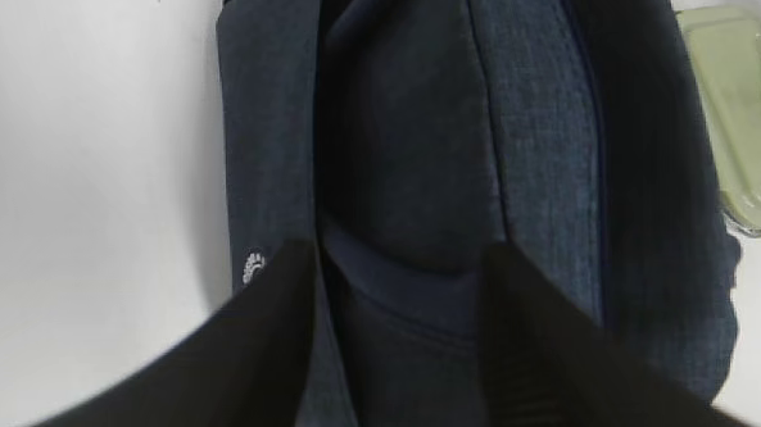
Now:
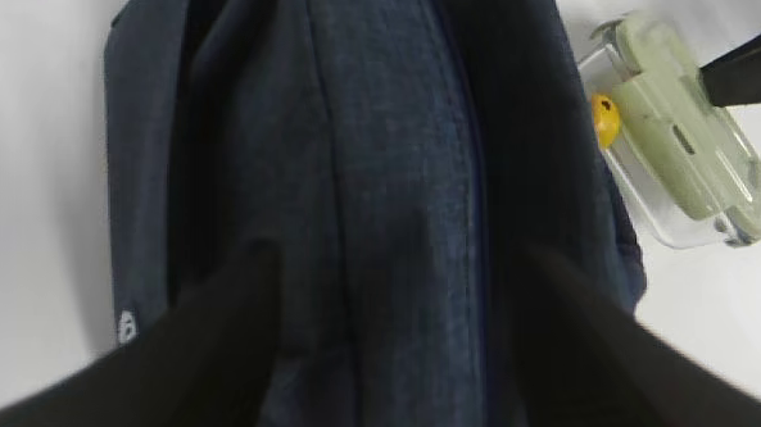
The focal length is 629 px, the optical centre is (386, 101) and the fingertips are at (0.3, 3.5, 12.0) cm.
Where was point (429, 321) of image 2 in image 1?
[564, 259]
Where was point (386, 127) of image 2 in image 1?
[531, 88]
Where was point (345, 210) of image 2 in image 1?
[502, 155]
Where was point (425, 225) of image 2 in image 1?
[561, 177]
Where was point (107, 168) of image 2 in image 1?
[224, 132]
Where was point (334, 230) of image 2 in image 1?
[493, 170]
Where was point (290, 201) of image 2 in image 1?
[442, 150]
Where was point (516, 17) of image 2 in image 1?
[631, 3]
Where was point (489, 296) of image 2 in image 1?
[606, 248]
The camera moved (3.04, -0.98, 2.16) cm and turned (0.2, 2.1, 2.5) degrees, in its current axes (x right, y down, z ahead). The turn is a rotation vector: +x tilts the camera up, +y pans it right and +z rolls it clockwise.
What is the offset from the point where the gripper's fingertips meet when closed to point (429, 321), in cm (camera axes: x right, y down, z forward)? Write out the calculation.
Match in image 1: (564, 259)
Lens distortion: small
Without the rotation = (564, 259) rotated by (-0.2, -2.1, -2.5) degrees = (546, 252)
Shift in x = 546 - 429 = 117 px
Pixels from centre = 546 - 386 = 160 px
Depth = (focal length · move right - pixels from centre · move ahead) / shift = (629 · 3.04 - 160 · 2.16) / 117 = (1912.16 - 345.6) / 117 = 1566.56 / 117 = 13.4 cm
Right of the camera = (x - centre x) · depth / focal length = (429 - 386) · 13.4 / 629 = 0.9 cm
Down from the camera = (y - centre y) · depth / focal length = (321 - 101) · 13.4 / 629 = 4.7 cm
From the fingertips = (right, down, depth) - fingertips = (0.9, 4.7, 13.4) - (0.3, 3.5, 12.0) = (0.6, 1.2, 1.4) cm
Between the fingers? maybe
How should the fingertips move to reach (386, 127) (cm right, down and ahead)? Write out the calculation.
Match in image 1: (531, 88)
Lens distortion: small
Without the rotation = (531, 88) rotated by (-0.2, -2.1, -2.5) degrees = (506, 85)
Shift in x = 506 - 386 = 120 px
Pixels from centre = 506 - 386 = 120 px
Depth = (focal length · move right - pixels from centre · move ahead) / shift = (629 · 3.04 - 120 · 2.16) / 120 = (1912.16 - 259.2) / 120 = 1652.96 / 120 = 13.8 cm
Right of the camera = (x - centre x) · depth / focal length = (386 - 386) · 13.8 / 629 = 0.0 cm
Down from the camera = (y - centre y) · depth / focal length = (127 - 101) · 13.8 / 629 = 0.6 cm
From the fingertips = (right, down, depth) - fingertips = (0.0, 0.6, 13.8) - (0.3, 3.5, 12.0) = (-0.3, -2.9, 1.8) cm
Between the fingers? no
